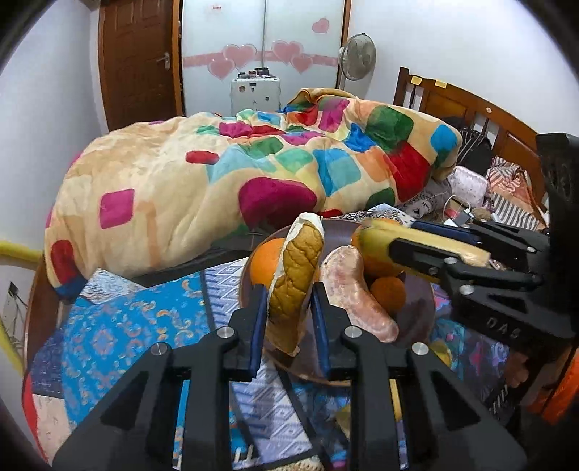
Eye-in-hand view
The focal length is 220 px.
Which of point 457,246 and point 167,253 is the camera farther from? Reply in plain English. -> The more distant is point 167,253.
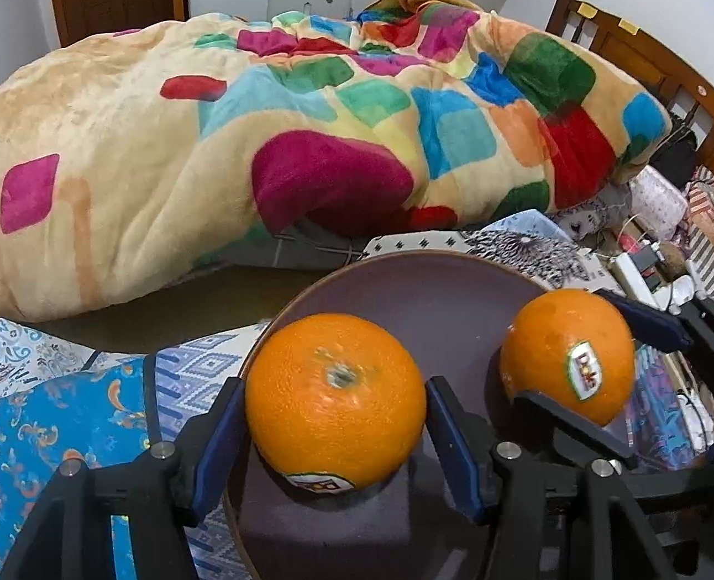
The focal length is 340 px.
Which of point 554,361 and point 109,377 is the camera farther from? Reply in plain English. -> The more distant is point 109,377.
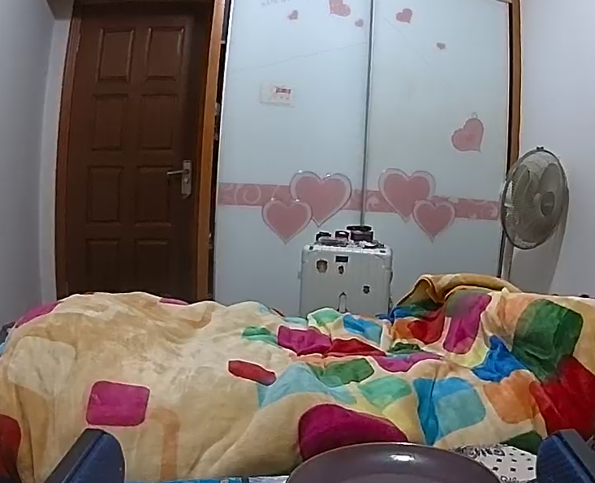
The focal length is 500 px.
Which of point 43,401 and point 226,265 is the camera farther from? Reply in plain English. -> The more distant is point 226,265.
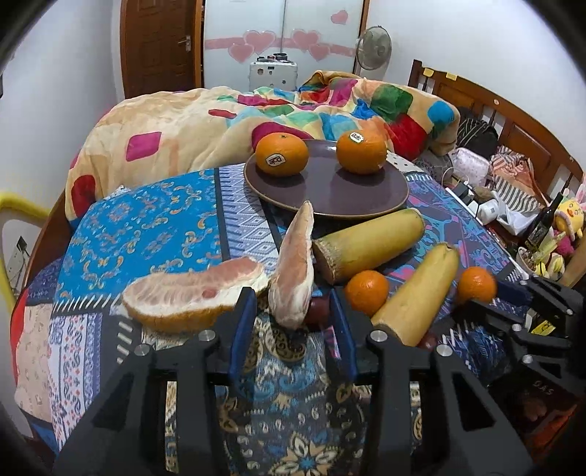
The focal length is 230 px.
Which of point 158,257 and point 223,204 is the camera farther from? Reply in plain English. -> The more distant is point 223,204.
